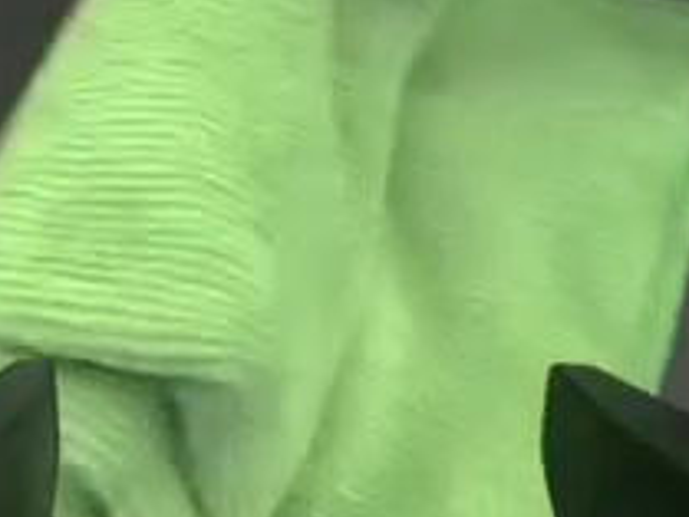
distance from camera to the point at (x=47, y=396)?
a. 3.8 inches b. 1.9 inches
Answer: a.
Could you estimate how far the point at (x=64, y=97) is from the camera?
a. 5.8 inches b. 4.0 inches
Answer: a.
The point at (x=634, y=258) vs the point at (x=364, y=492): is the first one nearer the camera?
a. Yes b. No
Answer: b.
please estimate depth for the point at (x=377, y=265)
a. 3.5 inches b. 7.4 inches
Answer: b.
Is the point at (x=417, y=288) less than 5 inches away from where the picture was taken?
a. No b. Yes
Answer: a.
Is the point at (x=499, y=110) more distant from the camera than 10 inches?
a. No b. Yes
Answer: a.
